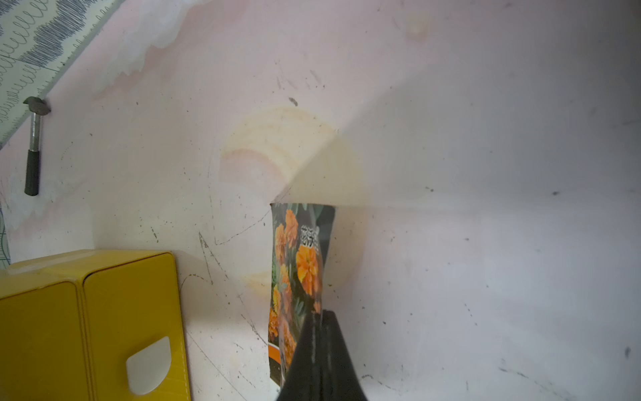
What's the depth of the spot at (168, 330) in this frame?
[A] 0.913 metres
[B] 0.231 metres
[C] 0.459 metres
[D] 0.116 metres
[B] 0.231 metres
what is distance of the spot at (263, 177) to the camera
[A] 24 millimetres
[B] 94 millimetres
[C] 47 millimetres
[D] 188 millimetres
[D] 188 millimetres
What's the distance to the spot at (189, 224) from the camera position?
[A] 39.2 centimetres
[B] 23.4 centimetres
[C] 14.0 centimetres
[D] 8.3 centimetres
[B] 23.4 centimetres
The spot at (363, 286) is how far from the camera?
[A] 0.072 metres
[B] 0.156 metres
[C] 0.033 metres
[B] 0.156 metres
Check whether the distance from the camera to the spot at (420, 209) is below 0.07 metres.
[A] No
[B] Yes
[A] No
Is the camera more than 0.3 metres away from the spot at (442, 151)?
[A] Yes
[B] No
[B] No
